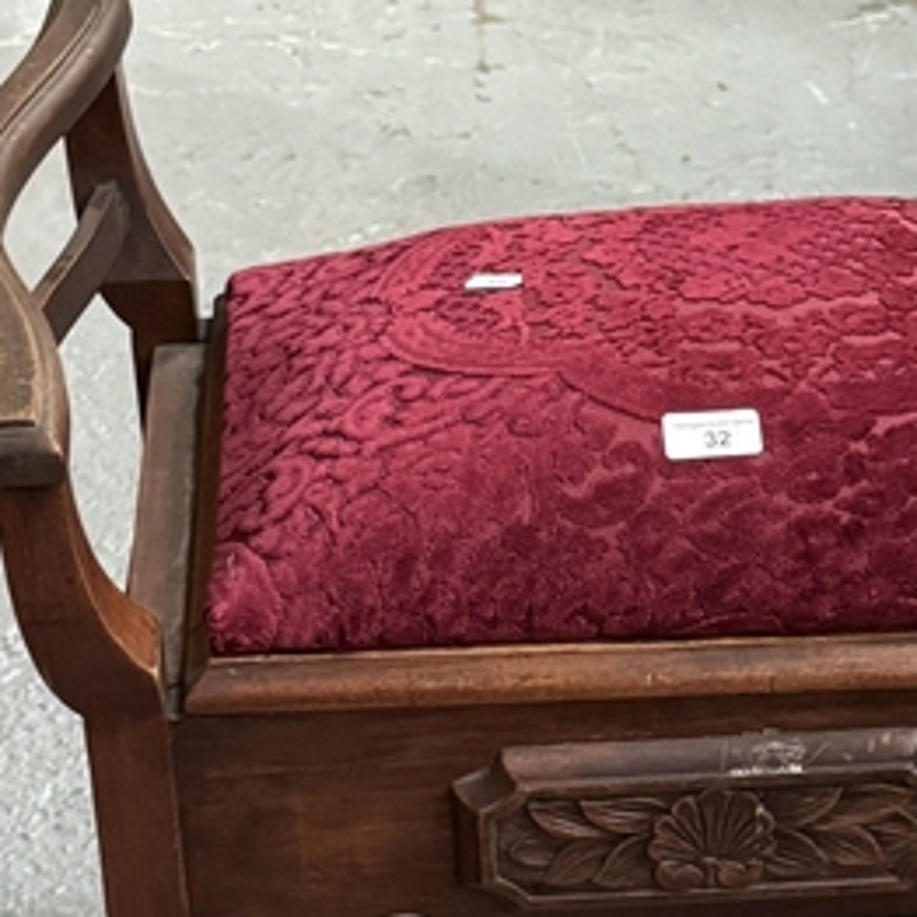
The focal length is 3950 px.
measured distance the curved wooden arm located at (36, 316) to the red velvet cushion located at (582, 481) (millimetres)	239
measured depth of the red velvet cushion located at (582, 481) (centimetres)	165.8
